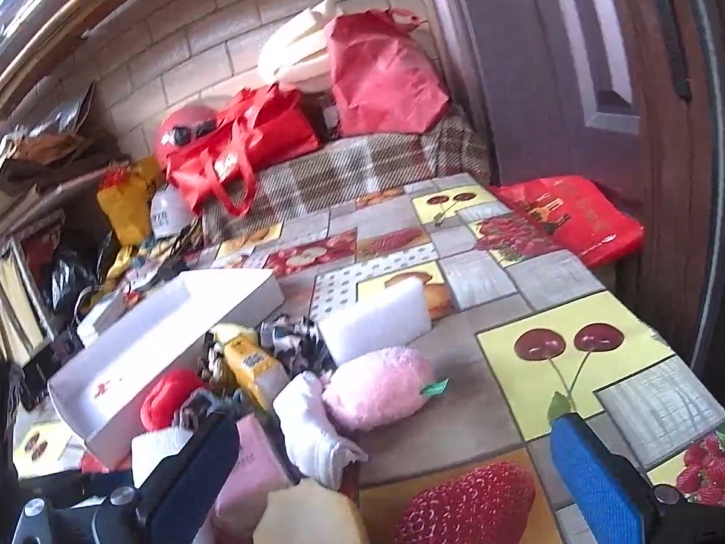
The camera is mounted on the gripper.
(1) what is distance of the white foam block located at (390,319) to the camera
[cm] Answer in a sentence.
Solution: It's 30.0 centimetres away.
(2) Give me the range from the camera to the pink toy located at (373,389). [cm] Tell me briefly.
Solution: 22.3 centimetres from the camera.
(3) what length is the pink toy located at (373,389)
[cm] Tell me briefly.
Solution: 7.2 centimetres end to end.
